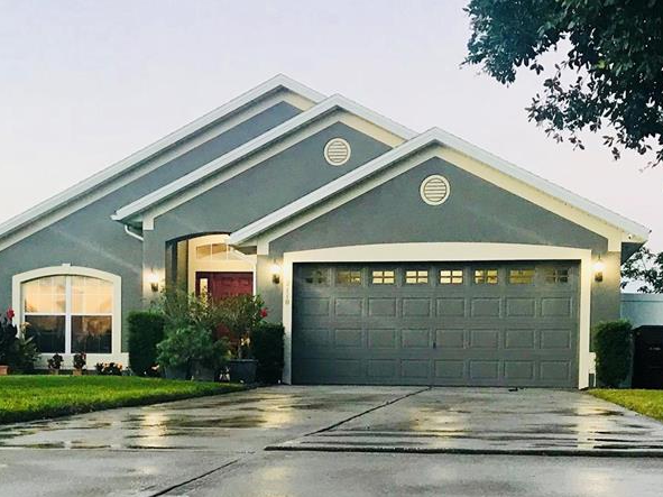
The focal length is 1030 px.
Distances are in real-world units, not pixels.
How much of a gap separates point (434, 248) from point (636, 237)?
3.92 meters

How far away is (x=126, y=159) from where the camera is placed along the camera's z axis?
25.2 metres

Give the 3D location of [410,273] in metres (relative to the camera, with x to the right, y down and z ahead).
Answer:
(1.60, 0.50, 20.90)

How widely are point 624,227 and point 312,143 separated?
7530 millimetres

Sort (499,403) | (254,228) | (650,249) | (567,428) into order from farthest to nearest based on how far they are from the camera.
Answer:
1. (650,249)
2. (254,228)
3. (499,403)
4. (567,428)

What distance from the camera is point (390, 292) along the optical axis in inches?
826

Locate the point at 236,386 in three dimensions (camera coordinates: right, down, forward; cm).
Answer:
(-172, 249, 1859)

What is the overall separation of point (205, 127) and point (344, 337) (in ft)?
24.8

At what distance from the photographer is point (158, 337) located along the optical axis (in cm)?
2087

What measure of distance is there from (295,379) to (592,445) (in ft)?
40.9

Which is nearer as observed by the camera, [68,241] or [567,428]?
[567,428]

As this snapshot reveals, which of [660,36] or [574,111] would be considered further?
[574,111]

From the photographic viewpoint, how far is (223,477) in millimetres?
7342

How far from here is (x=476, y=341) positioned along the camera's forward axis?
20519 mm

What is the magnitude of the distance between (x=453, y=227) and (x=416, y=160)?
1.54 meters

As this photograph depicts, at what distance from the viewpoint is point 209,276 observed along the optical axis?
83.8ft

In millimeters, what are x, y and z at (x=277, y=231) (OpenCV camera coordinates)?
(-1106, -346, 21253)

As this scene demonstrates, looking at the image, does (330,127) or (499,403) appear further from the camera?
(330,127)

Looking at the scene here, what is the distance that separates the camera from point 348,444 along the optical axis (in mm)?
9206

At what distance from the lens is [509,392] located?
721 inches

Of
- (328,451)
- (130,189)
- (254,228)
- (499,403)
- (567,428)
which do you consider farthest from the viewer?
(130,189)

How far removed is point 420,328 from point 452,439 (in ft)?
36.0

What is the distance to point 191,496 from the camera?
21.5ft
